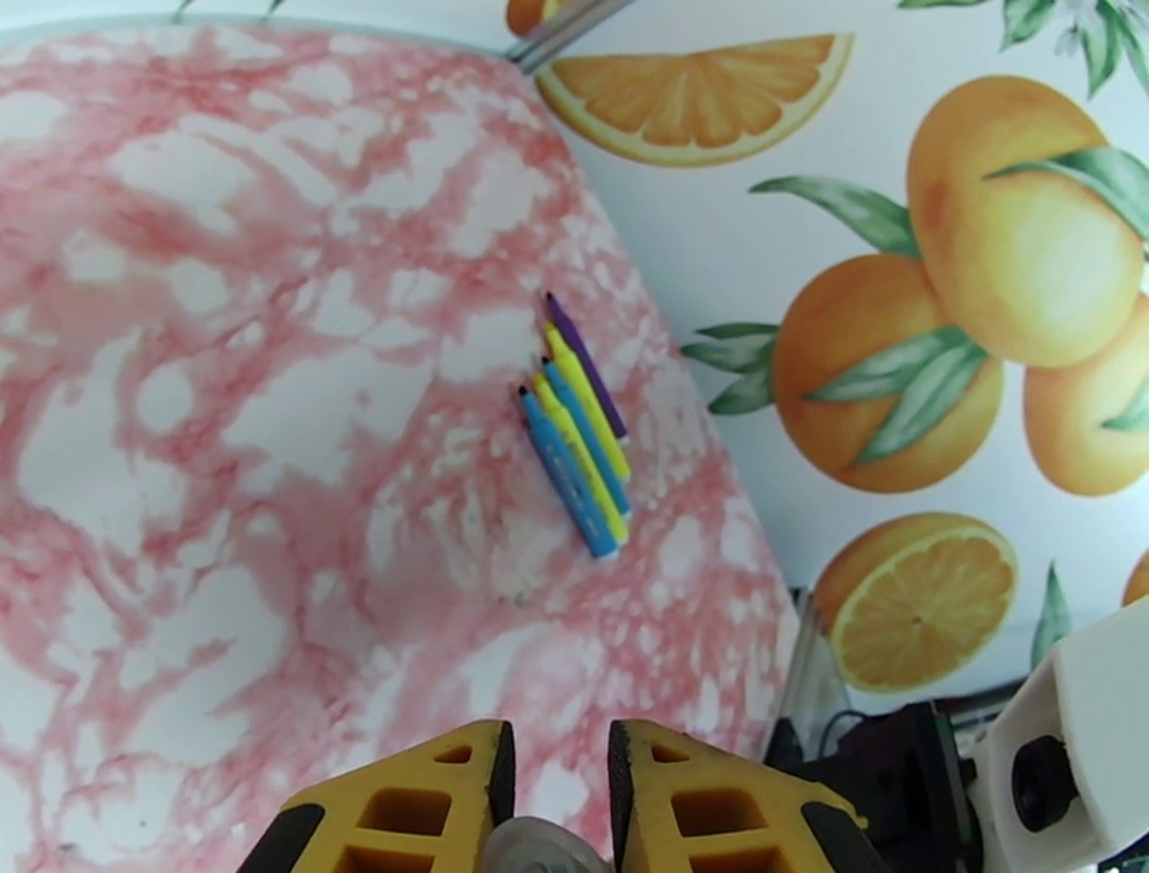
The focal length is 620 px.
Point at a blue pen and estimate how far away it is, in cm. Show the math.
Location: (556, 458)
Edge pixels: (518, 388), (608, 554)
Size in pixels = sqrt((608 - 518)**2 + (554 - 388)**2) = 189 px
Actual size ~ 11.9 cm
Depth = focal length * actual size / size in pixels = 620 * 11.9 / 189 = 39.0 cm
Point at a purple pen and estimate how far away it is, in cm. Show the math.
Location: (560, 316)
Edge pixels: (547, 293), (625, 437)
Size in pixels = sqrt((625 - 547)**2 + (437 - 293)**2) = 164 px
Actual size ~ 11.8 cm
Depth = focal length * actual size / size in pixels = 620 * 11.8 / 164 = 44.6 cm
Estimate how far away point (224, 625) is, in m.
0.20
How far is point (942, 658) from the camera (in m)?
0.66
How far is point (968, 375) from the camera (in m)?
0.52
